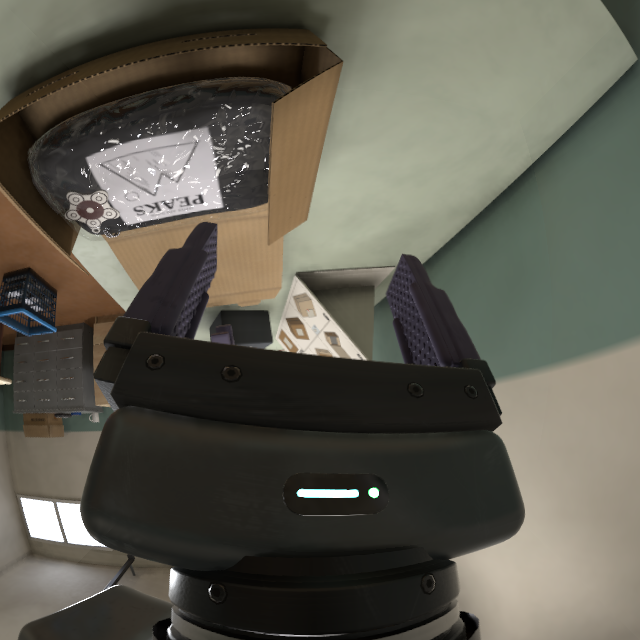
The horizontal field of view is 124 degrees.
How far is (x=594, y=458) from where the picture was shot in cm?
22.8

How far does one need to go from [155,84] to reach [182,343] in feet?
0.661

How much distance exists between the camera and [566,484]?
263mm

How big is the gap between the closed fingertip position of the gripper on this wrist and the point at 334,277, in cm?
38.6

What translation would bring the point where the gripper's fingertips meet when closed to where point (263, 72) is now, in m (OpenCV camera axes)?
(-0.033, -0.142, 0.003)

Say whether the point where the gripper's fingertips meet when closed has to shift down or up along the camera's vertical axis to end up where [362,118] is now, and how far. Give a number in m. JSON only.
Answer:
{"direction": "up", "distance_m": 0.142}

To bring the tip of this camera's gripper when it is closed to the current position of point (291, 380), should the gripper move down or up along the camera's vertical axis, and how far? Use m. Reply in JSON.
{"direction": "down", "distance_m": 0.044}

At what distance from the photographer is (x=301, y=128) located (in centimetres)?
14.3

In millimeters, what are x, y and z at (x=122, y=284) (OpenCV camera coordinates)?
(-307, -55, 387)

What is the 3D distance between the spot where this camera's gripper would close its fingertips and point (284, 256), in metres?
0.289

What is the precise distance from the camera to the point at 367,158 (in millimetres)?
262

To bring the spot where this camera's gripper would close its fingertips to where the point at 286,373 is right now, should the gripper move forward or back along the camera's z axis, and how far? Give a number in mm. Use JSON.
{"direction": "back", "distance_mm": 86}

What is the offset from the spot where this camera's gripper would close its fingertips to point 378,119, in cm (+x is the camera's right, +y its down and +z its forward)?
(5.7, -14.5, 6.4)

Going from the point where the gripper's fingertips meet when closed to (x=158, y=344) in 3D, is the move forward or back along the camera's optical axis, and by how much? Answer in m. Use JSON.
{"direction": "back", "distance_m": 0.089}

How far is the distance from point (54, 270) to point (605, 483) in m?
2.486

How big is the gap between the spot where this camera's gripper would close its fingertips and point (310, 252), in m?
0.291

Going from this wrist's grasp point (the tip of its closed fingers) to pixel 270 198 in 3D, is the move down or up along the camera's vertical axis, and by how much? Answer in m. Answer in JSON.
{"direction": "up", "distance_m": 0.048}

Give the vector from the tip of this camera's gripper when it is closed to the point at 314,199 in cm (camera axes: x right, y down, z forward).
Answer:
(0.0, -10.5, 16.4)

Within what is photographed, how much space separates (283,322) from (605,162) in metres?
0.686

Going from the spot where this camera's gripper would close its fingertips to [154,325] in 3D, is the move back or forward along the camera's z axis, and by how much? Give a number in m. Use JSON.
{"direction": "back", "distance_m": 0.072}
